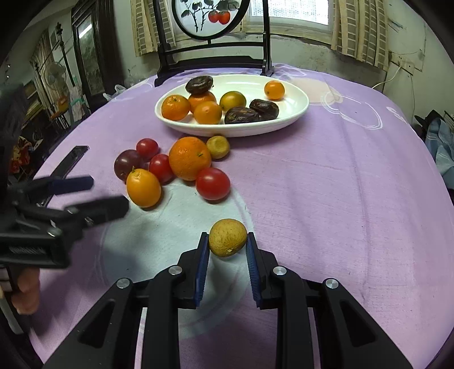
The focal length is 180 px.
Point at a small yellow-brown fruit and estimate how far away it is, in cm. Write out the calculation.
Location: (227, 237)
Edge pixels: (208, 237), (247, 237)
Span in the image = 247 - 208 = 39 px
Real span: about 2.5 cm
Depth = focal length * real span / span in the image = 180 * 2.5 / 39 = 11.5 cm
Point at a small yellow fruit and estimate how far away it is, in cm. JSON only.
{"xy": [218, 146], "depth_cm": 18.5}
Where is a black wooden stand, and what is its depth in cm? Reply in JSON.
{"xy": [213, 60], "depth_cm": 41.8}
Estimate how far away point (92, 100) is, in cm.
120.3
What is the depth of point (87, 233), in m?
0.150
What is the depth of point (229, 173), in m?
0.185
